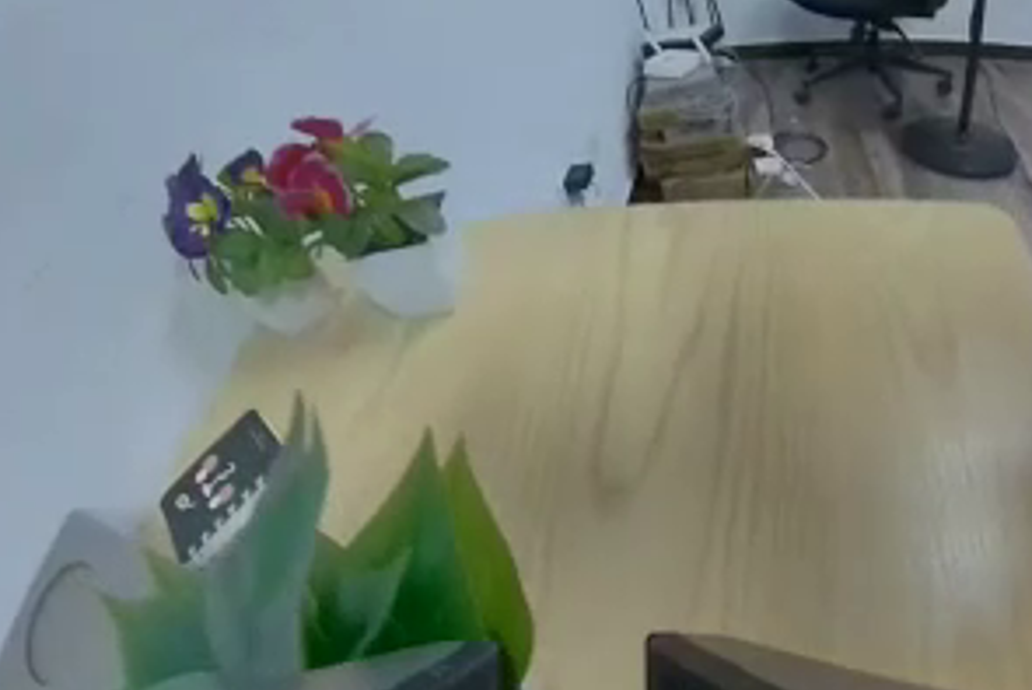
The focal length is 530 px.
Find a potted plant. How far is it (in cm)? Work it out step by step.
Pixel: (400, 250)
Edge pixels: (357, 130), (425, 314)
Size in the image = √((425 - 357)² + (314 - 130)²) = 196 px
Actual size ≈ 13.4 cm
Depth = focal length · actual size / size in the image = 530 · 13.4 / 196 = 36.2 cm
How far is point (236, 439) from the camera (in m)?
0.347
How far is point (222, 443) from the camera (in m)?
0.350
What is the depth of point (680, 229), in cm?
38.2
